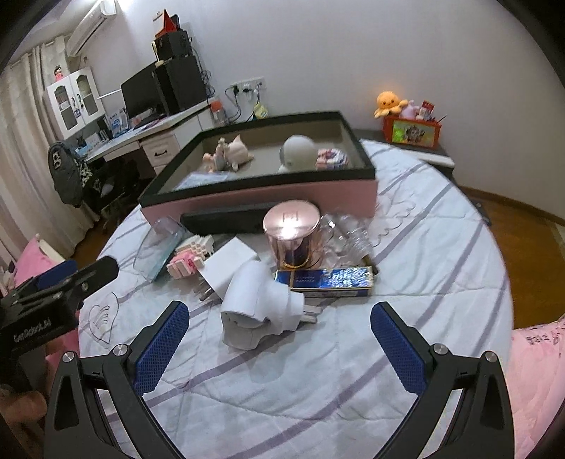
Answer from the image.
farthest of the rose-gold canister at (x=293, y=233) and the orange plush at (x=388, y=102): The orange plush
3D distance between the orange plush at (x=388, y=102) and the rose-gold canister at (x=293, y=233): 1169 mm
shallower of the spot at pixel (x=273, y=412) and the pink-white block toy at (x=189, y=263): The spot at pixel (x=273, y=412)
